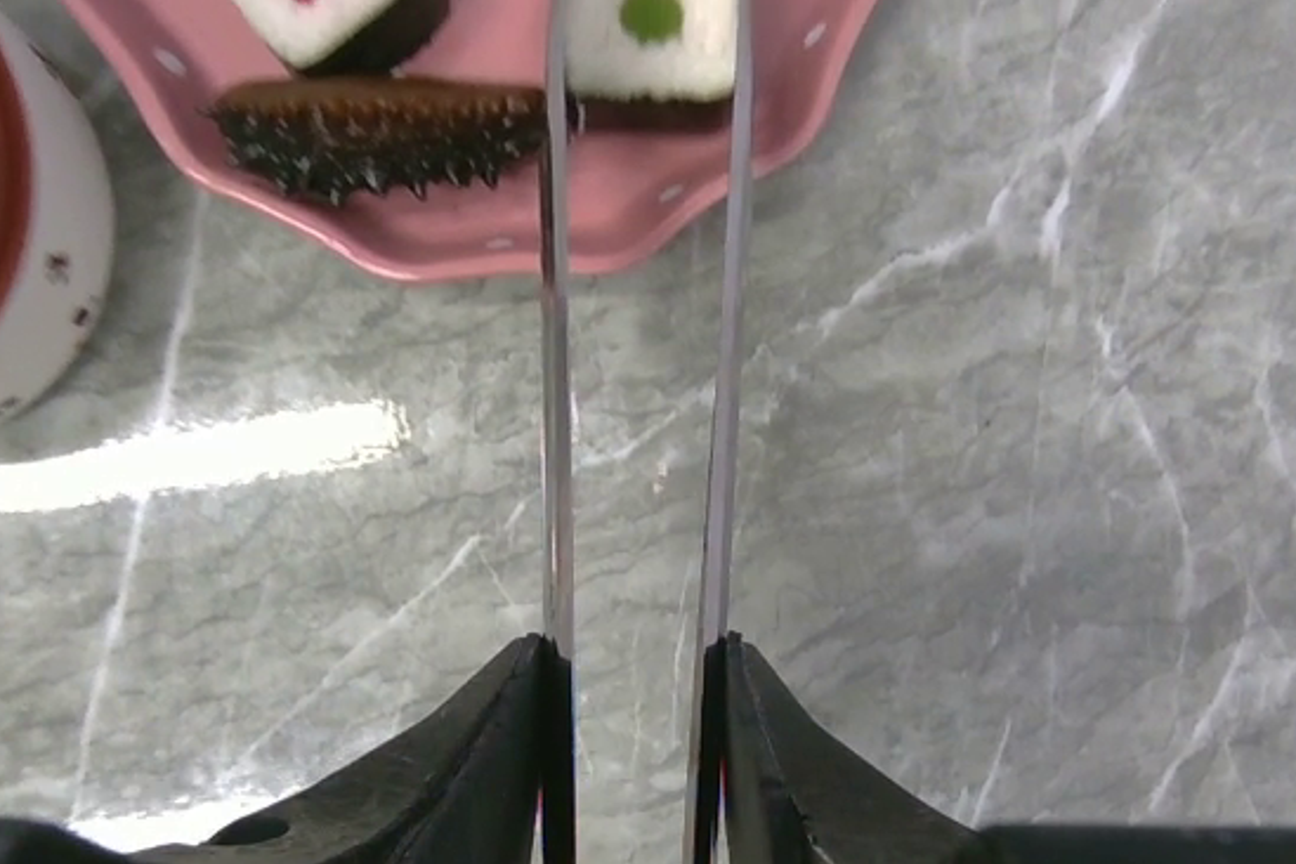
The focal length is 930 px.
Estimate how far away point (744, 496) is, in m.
0.244
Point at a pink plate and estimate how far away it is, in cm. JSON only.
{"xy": [178, 43], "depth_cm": 21.7}
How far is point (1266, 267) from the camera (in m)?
0.249
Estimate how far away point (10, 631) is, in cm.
23.4
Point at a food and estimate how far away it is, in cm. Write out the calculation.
Position in the image: (329, 31)
Endpoints: (256, 30), (437, 30)
Size in the image = 437 - 256 = 181 px
Actual size ≈ 4.1 cm
Distance from the camera = focal length · actual size / size in the image = 930 · 4.1 / 181 = 21.1 cm
